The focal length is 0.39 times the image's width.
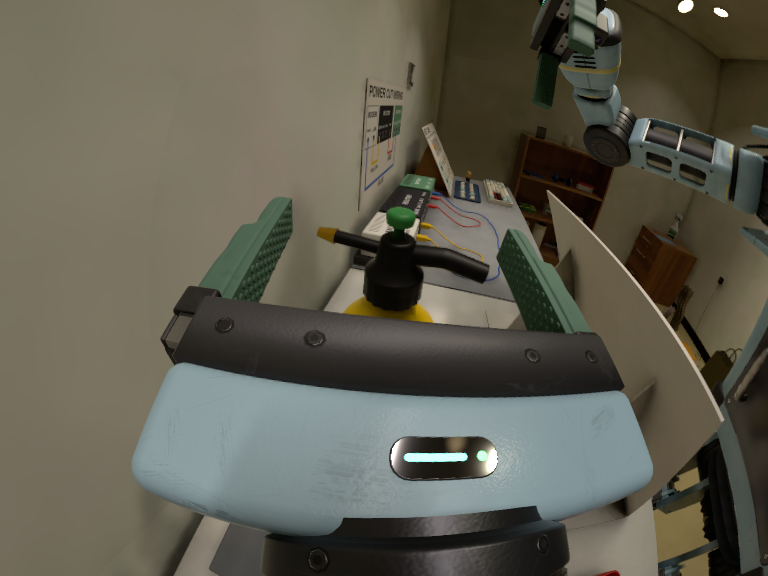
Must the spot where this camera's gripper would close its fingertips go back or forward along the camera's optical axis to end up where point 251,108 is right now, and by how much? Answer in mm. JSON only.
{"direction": "forward", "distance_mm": 85}

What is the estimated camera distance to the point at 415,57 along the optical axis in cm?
88.5

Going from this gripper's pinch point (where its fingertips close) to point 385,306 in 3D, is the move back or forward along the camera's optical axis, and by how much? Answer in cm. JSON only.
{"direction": "forward", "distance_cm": 12.9}

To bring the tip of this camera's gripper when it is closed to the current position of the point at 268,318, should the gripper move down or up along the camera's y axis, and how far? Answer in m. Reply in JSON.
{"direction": "down", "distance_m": 0.038}

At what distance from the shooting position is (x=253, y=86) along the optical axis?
22.4cm

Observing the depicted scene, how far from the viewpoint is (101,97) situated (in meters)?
0.092

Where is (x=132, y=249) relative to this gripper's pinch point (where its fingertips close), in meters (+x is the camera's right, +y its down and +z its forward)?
(-0.180, 0.005, 0.004)

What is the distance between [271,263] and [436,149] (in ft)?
4.069

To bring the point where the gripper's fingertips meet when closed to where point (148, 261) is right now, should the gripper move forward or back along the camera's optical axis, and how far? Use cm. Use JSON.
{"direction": "forward", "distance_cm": 2.1}

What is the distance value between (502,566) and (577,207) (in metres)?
3.000

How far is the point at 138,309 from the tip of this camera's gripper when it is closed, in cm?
19.3

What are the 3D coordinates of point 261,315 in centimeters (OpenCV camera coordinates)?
(-2.7, 0.6, 6.3)

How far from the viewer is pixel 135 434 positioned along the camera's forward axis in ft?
0.535

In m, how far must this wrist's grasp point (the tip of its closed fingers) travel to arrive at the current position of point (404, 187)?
0.866

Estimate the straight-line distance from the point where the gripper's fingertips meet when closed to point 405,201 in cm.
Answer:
70.7

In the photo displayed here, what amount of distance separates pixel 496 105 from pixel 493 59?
1.351 feet

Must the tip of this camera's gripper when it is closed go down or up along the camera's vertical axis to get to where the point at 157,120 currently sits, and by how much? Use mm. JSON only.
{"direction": "up", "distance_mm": 84}

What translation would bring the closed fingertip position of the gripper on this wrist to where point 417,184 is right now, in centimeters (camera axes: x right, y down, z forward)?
(10.5, -32.2, 82.9)

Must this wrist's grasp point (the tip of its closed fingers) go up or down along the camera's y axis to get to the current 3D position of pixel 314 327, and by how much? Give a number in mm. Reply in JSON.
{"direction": "down", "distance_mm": 39}

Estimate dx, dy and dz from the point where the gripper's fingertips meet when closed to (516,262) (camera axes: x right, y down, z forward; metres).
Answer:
(0.055, 0.018, -0.014)
